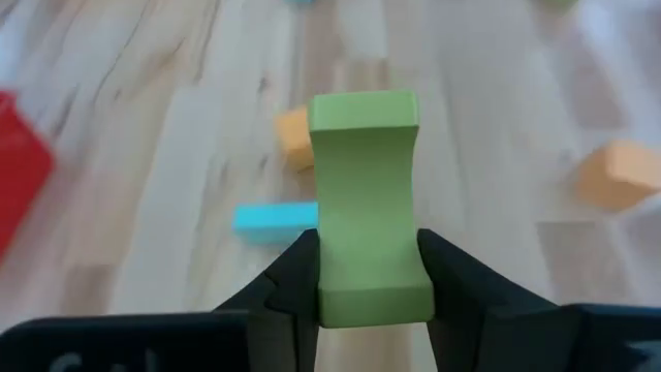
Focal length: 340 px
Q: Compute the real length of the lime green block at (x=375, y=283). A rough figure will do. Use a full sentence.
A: Based on the photo, the length of the lime green block at (x=375, y=283) is estimated at 6 cm.
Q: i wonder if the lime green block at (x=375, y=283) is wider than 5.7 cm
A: No.
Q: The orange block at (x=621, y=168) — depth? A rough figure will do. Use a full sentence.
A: From where the picture was taken, the orange block at (x=621, y=168) is about 20 cm away.
